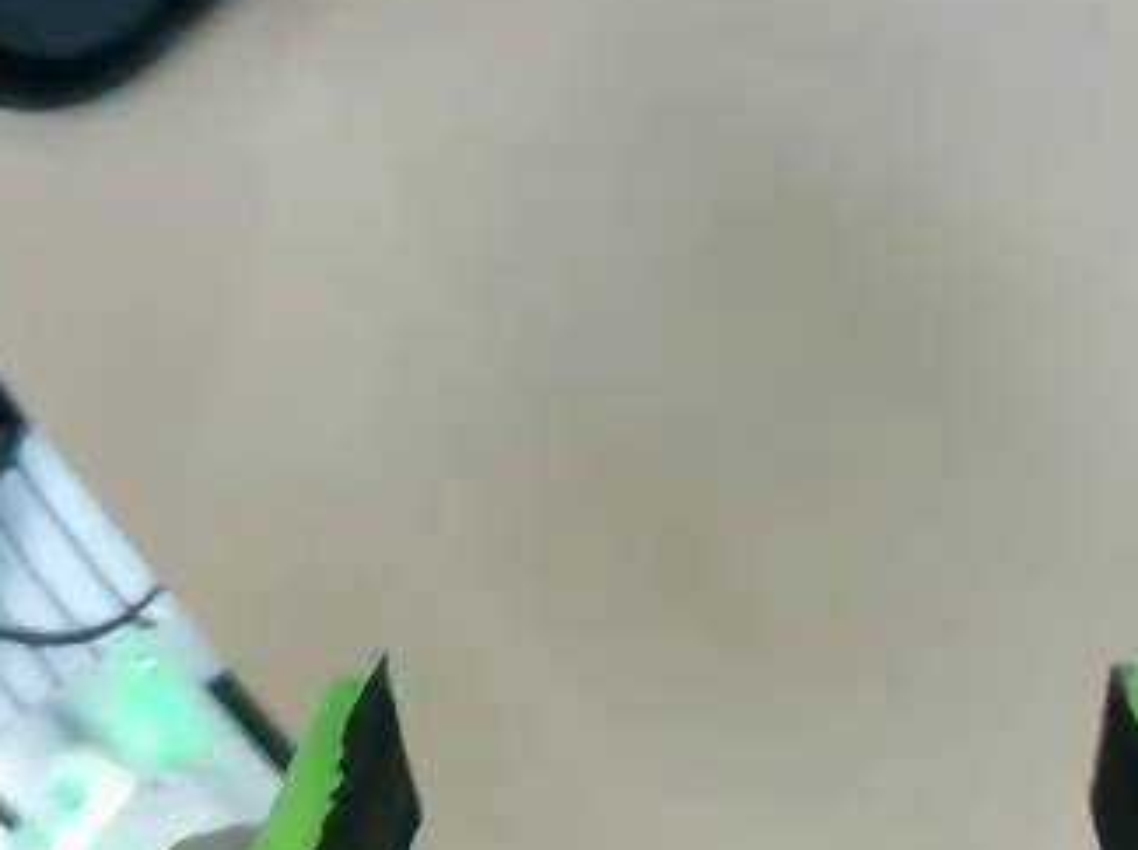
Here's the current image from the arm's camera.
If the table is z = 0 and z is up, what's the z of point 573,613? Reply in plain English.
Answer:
It's 0.0 cm up.
